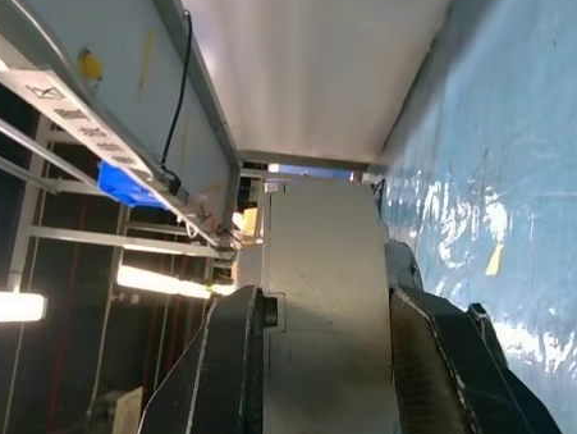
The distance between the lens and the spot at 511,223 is 39 cm.
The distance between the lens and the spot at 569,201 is 30 cm.
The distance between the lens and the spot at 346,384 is 9 cm.
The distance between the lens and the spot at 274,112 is 109 cm.
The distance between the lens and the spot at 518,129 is 40 cm.
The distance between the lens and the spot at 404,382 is 9 cm.
